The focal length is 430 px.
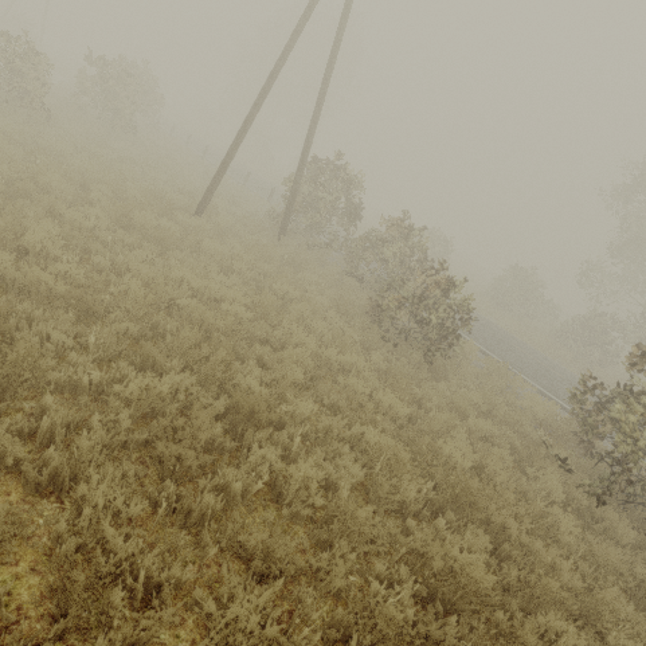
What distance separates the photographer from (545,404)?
11725 mm

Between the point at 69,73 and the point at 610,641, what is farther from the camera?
the point at 69,73

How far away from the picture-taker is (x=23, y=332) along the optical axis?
477cm

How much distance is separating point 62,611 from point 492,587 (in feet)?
14.5

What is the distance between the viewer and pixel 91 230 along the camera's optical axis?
8733mm

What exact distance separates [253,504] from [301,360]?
9.62 feet

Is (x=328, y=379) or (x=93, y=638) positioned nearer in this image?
(x=93, y=638)

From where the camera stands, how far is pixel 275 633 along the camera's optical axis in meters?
3.38

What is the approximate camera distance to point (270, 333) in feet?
26.4

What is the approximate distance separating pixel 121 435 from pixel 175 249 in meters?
6.66

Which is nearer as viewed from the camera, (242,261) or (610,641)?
(610,641)

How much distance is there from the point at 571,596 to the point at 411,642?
8.56 ft

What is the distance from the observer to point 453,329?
10648 mm

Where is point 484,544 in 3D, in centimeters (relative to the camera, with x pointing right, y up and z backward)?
(198, -275, -570)

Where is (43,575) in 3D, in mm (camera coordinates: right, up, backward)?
(-2061, -1849, -3099)

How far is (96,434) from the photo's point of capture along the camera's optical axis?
4.02 metres

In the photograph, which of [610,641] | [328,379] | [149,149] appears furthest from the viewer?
[149,149]

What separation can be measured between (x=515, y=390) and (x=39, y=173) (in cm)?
1348

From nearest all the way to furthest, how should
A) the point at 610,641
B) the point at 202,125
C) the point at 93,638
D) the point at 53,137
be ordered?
the point at 93,638 < the point at 610,641 < the point at 53,137 < the point at 202,125

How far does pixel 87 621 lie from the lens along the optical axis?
9.19 ft

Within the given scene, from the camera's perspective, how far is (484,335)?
17.7m
